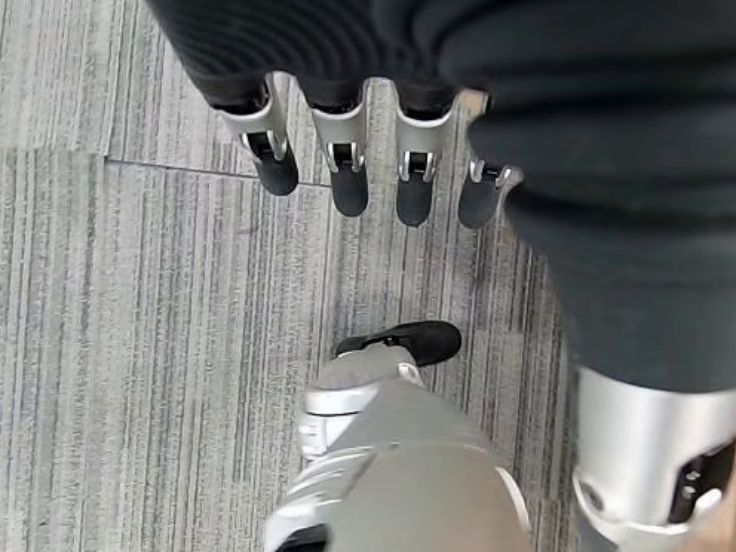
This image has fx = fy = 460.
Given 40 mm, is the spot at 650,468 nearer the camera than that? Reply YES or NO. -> NO.
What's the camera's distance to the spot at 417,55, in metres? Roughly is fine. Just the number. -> 0.08
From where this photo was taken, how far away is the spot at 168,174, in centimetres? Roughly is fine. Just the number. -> 66
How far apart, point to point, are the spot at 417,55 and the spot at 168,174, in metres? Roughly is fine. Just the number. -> 0.65
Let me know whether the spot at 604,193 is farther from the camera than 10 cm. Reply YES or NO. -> NO.
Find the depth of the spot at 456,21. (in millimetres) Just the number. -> 65
